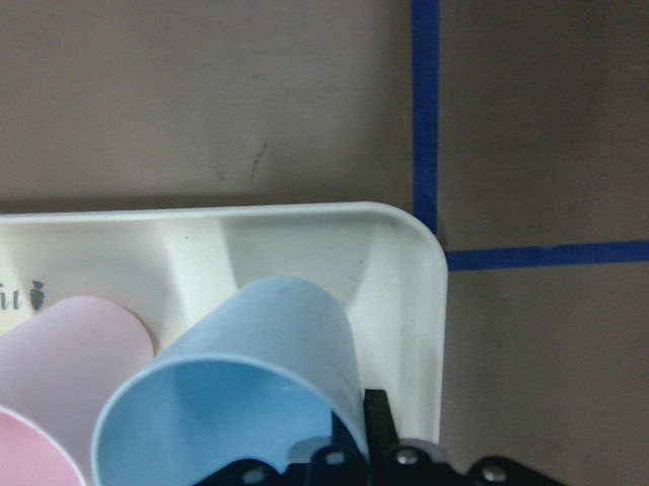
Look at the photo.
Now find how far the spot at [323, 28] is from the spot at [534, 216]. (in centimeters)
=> 11.7 cm
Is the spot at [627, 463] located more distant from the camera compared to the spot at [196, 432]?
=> Yes
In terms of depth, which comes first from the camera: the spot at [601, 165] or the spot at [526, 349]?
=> The spot at [601, 165]
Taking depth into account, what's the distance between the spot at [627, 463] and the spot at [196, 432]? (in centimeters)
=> 23.5 cm
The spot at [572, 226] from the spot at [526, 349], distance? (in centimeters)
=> 6.6 cm
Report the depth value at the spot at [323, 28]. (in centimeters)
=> 17.9 cm
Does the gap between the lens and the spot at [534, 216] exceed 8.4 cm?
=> Yes
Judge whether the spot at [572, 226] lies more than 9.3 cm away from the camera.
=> Yes
